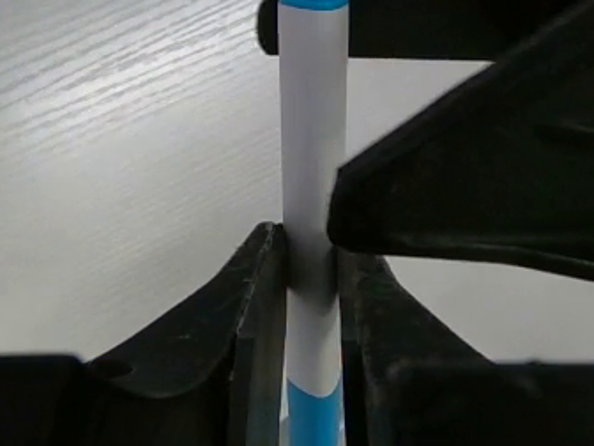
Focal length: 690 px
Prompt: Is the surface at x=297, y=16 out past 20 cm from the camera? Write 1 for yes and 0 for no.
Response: 0

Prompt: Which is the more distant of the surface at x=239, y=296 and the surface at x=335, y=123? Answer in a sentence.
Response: The surface at x=335, y=123 sits farther back.

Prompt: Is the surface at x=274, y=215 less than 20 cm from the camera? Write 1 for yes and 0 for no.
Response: 0

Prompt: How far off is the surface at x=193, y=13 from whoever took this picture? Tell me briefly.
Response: About 34.1 cm from the camera.

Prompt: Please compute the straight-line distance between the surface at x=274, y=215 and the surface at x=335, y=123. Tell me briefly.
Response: Estimated: 22.2 cm.

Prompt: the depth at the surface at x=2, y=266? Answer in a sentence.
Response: The camera is 30.1 cm from the surface at x=2, y=266.

